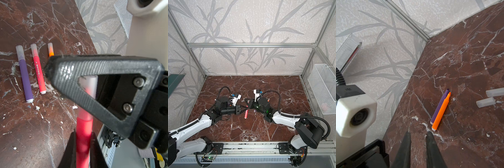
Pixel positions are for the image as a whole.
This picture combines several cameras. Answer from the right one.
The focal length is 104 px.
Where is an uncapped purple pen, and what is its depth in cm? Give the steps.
Pixel: (439, 105)
Edges: (430, 123), (448, 89)
Span in pixels = sqrt((448 - 430)^2 + (123 - 89)^2) = 38 px
Physical span ≈ 12.1 cm
Distance = focal length * physical span / span in pixels = 104 * 12.1 / 38 = 33.1 cm
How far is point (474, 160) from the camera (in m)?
0.215
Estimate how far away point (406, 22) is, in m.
0.703
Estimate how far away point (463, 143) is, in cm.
24.6
